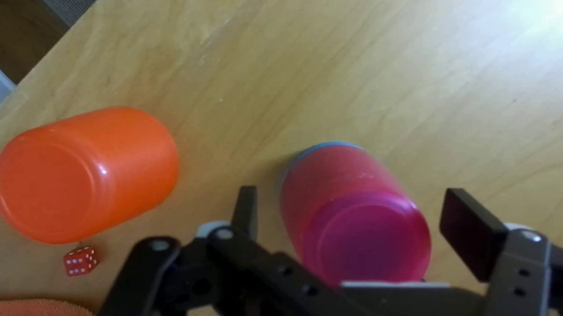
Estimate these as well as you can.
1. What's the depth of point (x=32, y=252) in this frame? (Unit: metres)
It's 0.262 m away.
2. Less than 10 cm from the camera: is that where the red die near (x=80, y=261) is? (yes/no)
No
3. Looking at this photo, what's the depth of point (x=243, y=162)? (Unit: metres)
That's 0.254 m.
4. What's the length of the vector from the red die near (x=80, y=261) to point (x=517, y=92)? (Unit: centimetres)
About 31.8 cm apart.
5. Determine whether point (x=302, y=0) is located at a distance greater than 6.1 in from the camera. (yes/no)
Yes
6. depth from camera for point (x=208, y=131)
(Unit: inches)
Close to 9.9 in.
